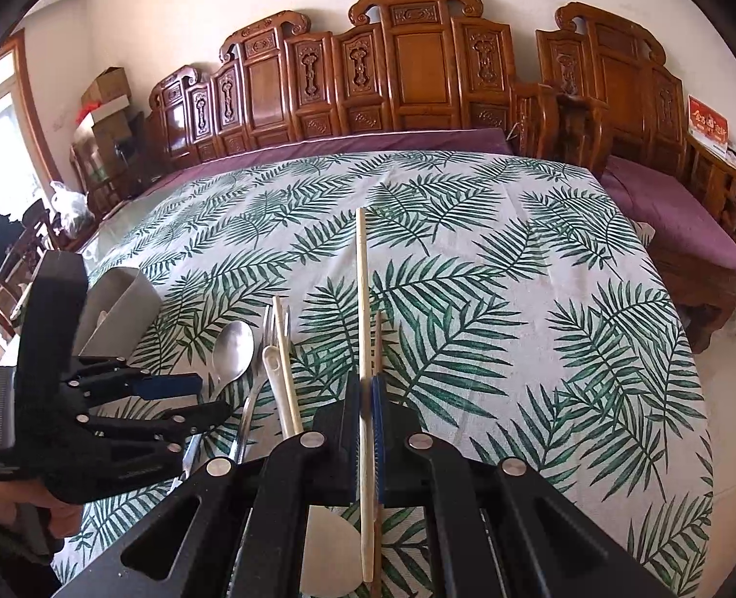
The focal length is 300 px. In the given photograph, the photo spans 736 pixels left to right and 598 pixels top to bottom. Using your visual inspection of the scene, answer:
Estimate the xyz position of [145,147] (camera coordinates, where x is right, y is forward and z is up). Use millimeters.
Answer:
(-1462, 1375, 1019)

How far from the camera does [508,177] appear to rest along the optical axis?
386mm

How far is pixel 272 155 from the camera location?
1.05 metres

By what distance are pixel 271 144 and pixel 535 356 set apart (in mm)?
1397

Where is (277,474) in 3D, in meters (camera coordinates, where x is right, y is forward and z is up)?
(-0.022, 0.062, -0.043)

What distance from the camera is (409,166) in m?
0.44

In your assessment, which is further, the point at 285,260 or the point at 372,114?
the point at 372,114

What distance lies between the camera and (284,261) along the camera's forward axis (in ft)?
1.01

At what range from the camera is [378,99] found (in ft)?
3.20

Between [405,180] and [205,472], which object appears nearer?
[205,472]

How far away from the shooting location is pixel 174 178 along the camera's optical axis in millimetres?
1276

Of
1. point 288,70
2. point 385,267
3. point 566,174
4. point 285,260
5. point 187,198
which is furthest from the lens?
point 288,70

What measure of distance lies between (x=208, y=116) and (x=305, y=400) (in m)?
1.67

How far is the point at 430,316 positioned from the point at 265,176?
470mm

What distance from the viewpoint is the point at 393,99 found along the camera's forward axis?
0.96 metres

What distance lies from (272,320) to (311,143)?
1.04m

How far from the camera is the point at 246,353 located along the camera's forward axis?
22.2cm

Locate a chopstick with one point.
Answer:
[361, 291]
